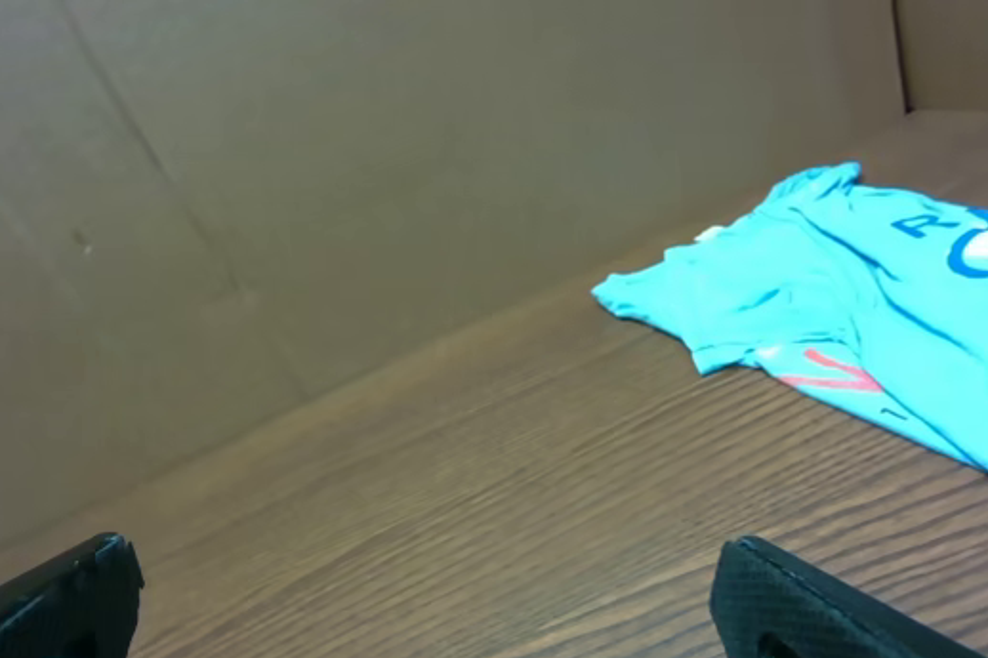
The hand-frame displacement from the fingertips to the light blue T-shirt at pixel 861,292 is 0.28 m to the right, 0.06 m down and 0.30 m forward.
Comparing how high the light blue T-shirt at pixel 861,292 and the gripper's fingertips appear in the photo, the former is higher.
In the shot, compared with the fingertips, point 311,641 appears lower.
